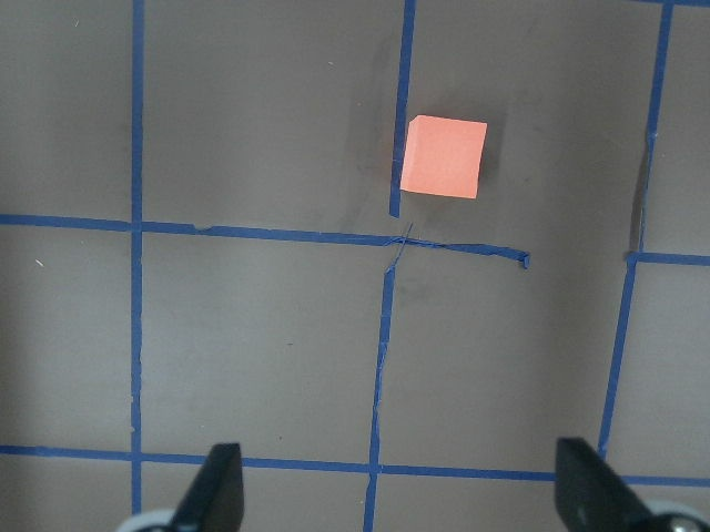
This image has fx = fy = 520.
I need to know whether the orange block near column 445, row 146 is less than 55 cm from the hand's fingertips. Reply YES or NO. YES.
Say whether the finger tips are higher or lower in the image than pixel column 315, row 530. Higher.
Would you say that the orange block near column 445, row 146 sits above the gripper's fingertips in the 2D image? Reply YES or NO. YES.
